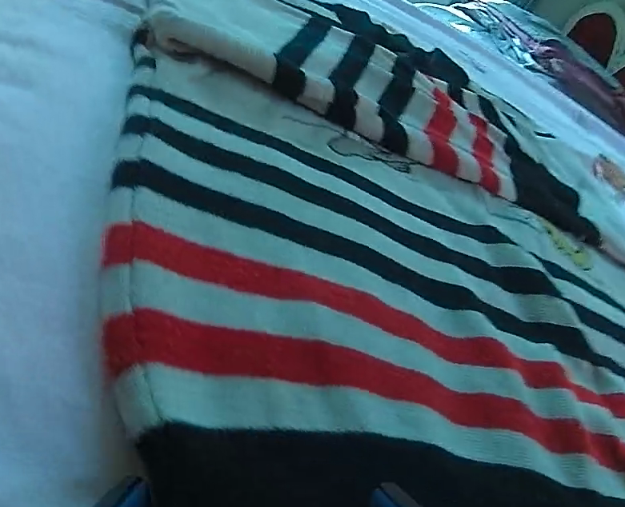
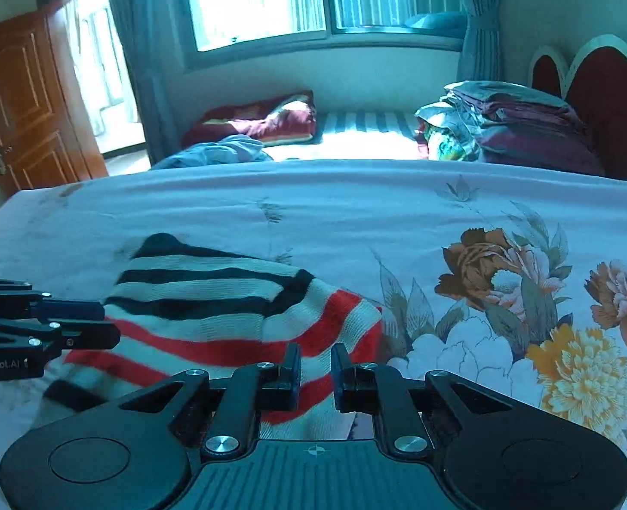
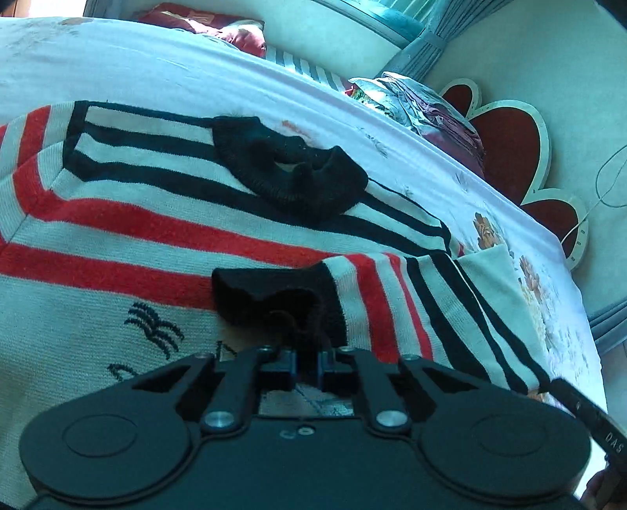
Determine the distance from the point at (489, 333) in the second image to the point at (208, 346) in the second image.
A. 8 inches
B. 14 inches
A. 8 inches
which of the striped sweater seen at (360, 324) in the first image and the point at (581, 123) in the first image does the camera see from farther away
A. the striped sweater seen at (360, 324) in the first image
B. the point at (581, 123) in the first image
B. the point at (581, 123) in the first image
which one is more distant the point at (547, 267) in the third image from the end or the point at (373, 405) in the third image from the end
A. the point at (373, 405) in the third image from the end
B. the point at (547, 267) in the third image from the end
B. the point at (547, 267) in the third image from the end
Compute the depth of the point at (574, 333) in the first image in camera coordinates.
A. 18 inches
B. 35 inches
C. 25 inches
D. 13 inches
D. 13 inches
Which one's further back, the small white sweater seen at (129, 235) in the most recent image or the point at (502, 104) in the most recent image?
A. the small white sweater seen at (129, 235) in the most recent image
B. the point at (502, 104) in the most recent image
B. the point at (502, 104) in the most recent image
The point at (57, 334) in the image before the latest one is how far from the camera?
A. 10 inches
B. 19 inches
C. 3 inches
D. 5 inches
D. 5 inches
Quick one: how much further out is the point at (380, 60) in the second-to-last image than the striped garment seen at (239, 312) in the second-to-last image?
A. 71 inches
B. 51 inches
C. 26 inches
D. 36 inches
B. 51 inches
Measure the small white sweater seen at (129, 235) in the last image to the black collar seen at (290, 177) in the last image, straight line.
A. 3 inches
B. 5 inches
B. 5 inches
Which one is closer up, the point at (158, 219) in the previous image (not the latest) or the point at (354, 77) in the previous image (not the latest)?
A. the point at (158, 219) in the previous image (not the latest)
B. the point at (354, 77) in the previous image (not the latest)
A. the point at (158, 219) in the previous image (not the latest)
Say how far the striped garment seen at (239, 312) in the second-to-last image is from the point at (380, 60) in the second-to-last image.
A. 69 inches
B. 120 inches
A. 69 inches
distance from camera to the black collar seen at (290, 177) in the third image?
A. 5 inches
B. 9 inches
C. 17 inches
B. 9 inches
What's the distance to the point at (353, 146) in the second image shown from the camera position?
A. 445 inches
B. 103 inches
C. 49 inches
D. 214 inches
C. 49 inches
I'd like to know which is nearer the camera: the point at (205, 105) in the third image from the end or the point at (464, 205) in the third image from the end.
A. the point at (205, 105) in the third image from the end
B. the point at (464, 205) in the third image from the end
A. the point at (205, 105) in the third image from the end
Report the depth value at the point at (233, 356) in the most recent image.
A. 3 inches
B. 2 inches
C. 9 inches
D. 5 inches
D. 5 inches
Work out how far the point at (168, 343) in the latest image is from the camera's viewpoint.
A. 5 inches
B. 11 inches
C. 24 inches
A. 5 inches
